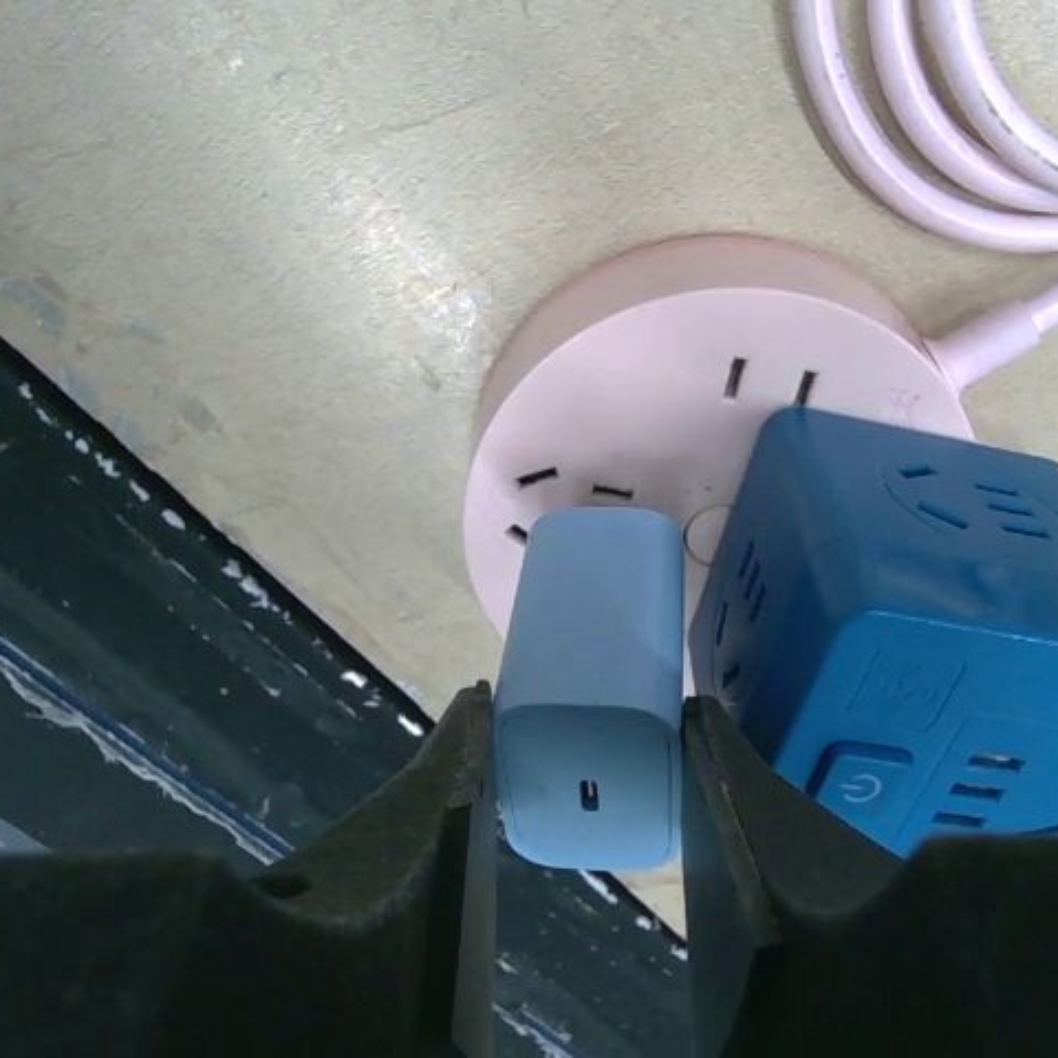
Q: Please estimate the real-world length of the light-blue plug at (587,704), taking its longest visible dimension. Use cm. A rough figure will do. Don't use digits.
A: six centimetres
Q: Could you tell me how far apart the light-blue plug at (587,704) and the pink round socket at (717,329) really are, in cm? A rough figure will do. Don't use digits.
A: seven centimetres
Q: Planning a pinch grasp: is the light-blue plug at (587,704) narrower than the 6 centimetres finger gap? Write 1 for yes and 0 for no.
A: 1
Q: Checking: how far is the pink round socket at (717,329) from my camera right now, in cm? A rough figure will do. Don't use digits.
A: sixteen centimetres
